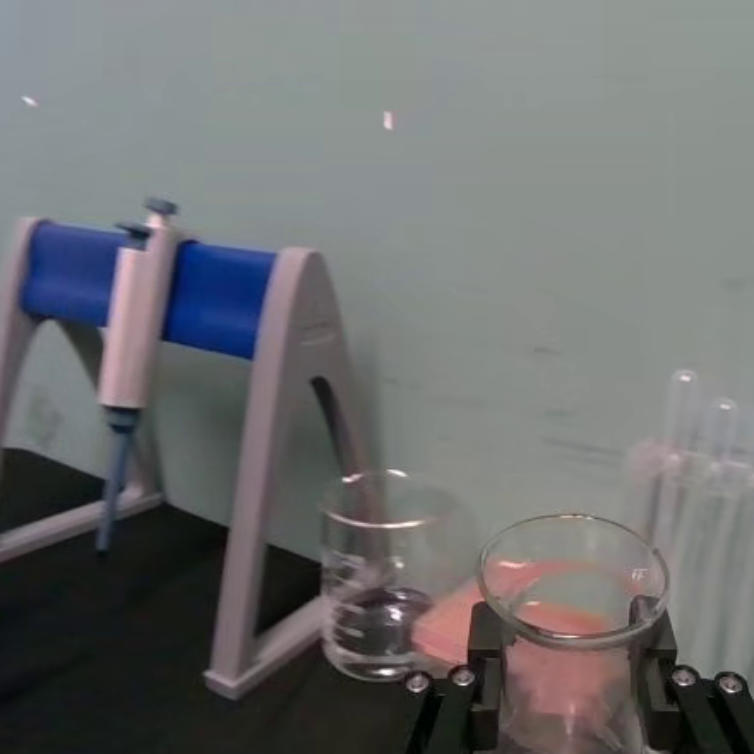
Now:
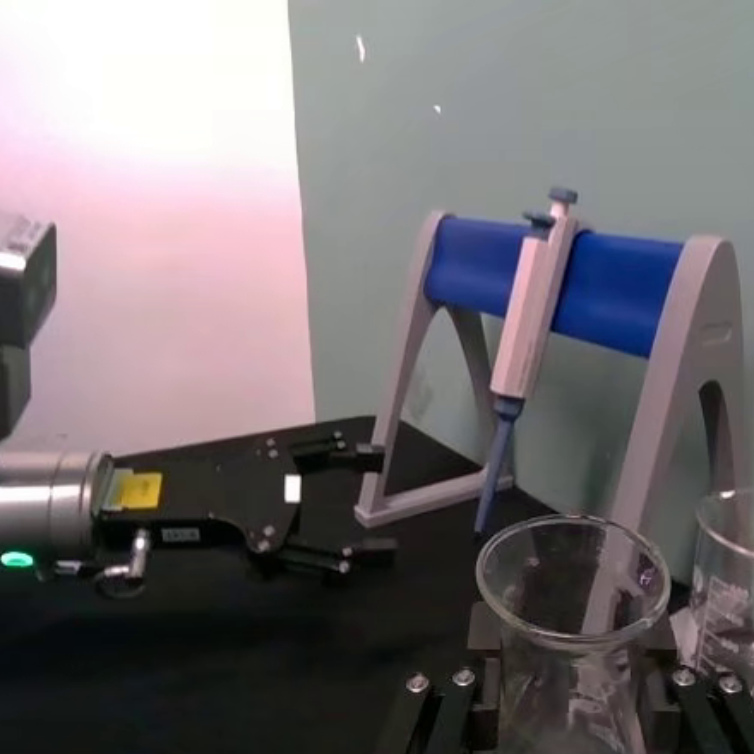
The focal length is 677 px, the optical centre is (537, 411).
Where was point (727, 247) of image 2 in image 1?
[317, 257]
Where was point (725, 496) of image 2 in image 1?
[348, 480]
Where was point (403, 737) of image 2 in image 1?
on the gripper
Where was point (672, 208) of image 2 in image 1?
[286, 220]
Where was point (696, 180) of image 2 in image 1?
[304, 195]
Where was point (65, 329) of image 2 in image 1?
out of view
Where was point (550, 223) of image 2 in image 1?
[147, 233]
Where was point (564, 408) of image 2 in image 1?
[207, 418]
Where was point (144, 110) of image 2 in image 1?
out of view
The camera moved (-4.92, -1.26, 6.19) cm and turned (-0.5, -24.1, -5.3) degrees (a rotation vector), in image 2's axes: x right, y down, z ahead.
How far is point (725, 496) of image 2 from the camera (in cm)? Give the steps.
In image 1: (348, 480)
Lens distortion: small
Without the rotation = (348, 480) rotated by (0.5, 24.1, 5.3) degrees = (633, 468)
Parallax in x = 633 - 725 = -92 px
Pixels from centre = 633 - 537 = 96 px
Depth = (focal length * move right - pixels from centre * move ahead) / parallax = (677 * (-4.92) - 96 * 6.19) / (-92) = (-3330.84 - 594.24) / (-92) = -3925.08 / (-92) = 42.7 cm
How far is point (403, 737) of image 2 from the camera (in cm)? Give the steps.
In image 1: it moves with the camera, so can't triangulate
Estimated depth ~ 13.7 cm
